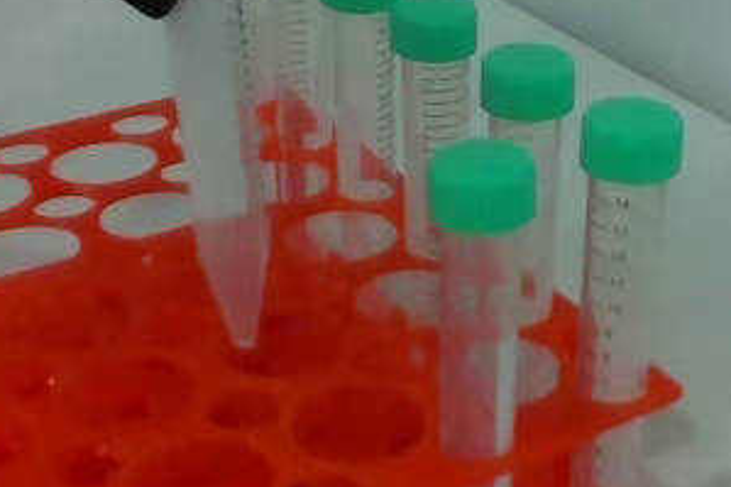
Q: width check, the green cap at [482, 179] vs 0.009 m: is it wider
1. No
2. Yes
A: 2. Yes
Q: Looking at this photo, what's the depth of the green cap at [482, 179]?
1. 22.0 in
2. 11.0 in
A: 2. 11.0 in
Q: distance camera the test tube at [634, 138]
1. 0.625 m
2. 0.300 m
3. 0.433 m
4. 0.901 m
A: 2. 0.300 m
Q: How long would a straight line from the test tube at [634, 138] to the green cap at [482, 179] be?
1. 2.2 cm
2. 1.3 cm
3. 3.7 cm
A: 3. 3.7 cm
